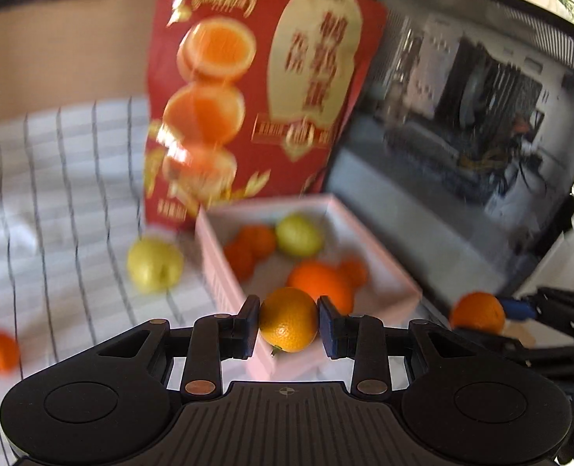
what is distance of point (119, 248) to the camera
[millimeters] The depth is 328mm.
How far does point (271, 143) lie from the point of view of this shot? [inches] I'd estimate 13in.
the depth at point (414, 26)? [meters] The camera is 0.38m from point (414, 26).
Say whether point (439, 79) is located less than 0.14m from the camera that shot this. No
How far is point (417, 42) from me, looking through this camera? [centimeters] Approximately 39cm.
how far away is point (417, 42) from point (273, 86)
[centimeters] That's roughly 31cm.
